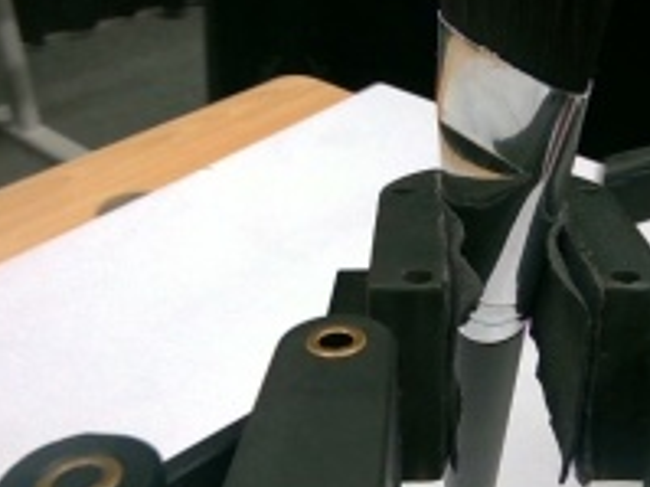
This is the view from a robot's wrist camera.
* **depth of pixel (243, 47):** 142 cm.
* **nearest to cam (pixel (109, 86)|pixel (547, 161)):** Pixel (547, 161).
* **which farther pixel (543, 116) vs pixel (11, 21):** Pixel (11, 21).
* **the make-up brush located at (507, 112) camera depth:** 8 cm.
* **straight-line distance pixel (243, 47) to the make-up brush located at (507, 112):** 139 cm.
